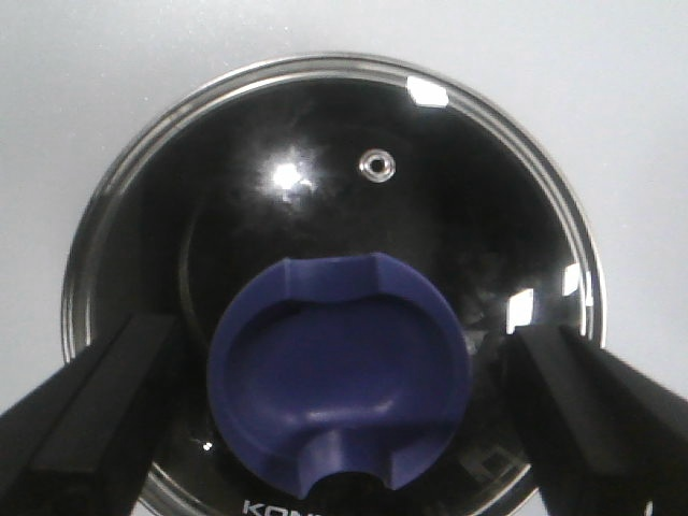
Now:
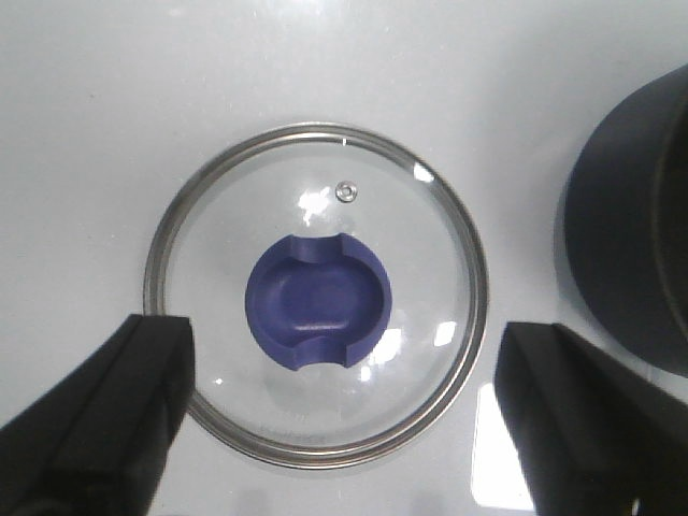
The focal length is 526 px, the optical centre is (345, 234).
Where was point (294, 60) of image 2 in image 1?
out of view
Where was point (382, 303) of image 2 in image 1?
moved
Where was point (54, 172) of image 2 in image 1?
out of view
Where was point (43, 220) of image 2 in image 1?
out of view
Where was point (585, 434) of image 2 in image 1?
on the gripper
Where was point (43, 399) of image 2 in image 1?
on the gripper
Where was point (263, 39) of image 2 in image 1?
out of view
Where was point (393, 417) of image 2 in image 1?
out of view
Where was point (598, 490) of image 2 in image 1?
on the gripper
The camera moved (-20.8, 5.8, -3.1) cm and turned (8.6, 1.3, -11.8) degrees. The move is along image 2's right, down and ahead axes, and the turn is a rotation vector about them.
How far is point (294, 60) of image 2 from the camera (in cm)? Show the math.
In image 1: out of view, so can't triangulate
Depth by eye ≈ 27.8 cm
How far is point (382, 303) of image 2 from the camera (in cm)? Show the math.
In image 1: it moved, so can't triangulate
Depth by eye ≈ 22.3 cm
